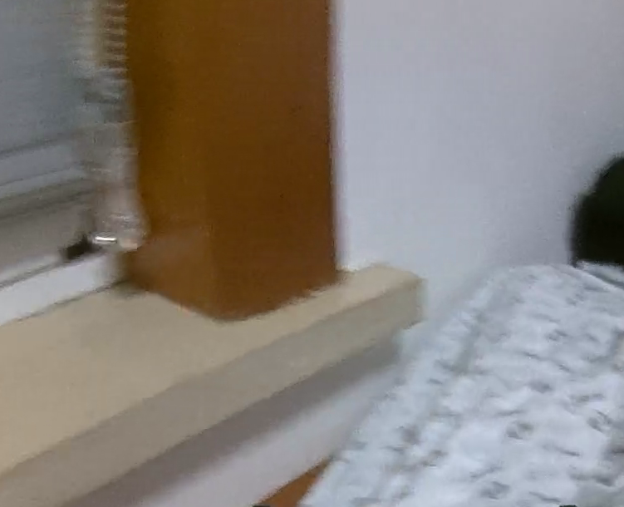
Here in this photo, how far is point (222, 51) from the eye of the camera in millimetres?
258

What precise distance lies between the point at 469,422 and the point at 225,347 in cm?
13.1

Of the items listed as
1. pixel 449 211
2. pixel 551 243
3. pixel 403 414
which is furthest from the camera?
pixel 551 243

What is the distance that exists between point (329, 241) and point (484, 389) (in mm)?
115

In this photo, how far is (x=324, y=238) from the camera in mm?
317

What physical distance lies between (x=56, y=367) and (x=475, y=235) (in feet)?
0.978

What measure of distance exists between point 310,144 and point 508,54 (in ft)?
0.708

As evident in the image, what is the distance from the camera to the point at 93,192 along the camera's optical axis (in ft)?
1.004

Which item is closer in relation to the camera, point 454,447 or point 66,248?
point 454,447

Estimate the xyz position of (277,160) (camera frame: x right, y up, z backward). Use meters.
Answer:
(-0.017, 0.043, -0.289)

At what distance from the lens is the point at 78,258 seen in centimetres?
34.2

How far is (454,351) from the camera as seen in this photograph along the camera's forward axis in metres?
0.365

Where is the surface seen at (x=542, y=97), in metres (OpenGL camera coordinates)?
(0.180, 0.131, -0.475)

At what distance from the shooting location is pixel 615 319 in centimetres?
36.2

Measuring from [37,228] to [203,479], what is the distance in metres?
0.160

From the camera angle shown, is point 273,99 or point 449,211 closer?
point 273,99

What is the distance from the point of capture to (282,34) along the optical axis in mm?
274

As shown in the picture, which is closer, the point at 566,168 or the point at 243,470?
the point at 243,470

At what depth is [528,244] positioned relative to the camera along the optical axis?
19.64 inches

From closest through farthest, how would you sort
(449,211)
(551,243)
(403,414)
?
(403,414) < (449,211) < (551,243)

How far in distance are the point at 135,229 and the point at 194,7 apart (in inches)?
4.37

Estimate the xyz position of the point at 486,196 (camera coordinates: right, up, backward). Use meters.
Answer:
(0.124, 0.043, -0.442)

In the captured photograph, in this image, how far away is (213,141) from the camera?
27.0 centimetres
